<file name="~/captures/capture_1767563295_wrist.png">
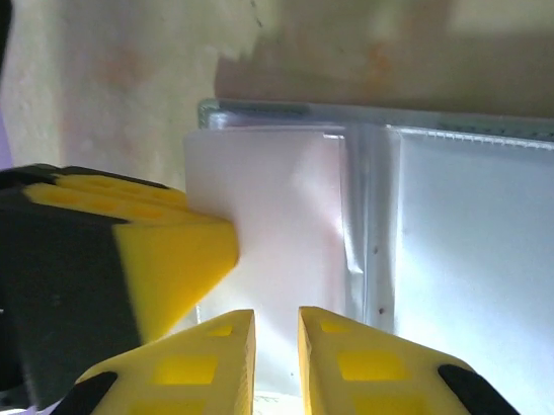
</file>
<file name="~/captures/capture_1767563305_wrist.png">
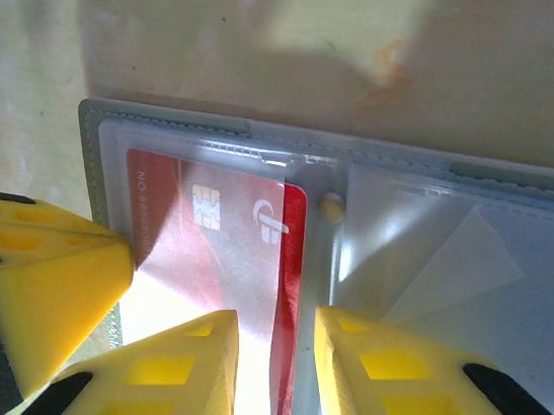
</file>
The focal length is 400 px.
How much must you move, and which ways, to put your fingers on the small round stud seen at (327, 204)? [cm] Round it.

right 1 cm; up 3 cm; forward 0 cm

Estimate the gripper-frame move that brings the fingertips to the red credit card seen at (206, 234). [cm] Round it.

left 2 cm; up 1 cm; forward 2 cm

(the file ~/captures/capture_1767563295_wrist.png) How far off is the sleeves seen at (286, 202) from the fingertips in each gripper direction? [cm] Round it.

right 0 cm; up 1 cm; forward 4 cm

